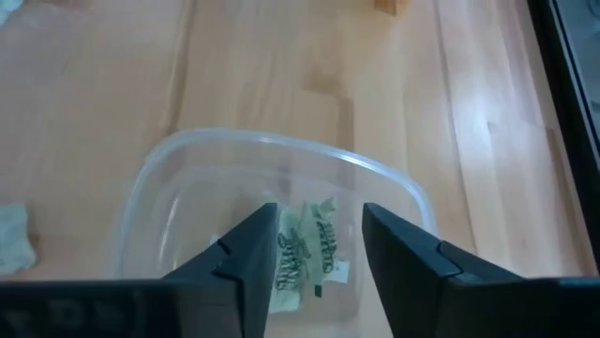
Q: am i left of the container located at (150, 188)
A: no
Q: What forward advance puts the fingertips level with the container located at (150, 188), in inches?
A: 2.0 in
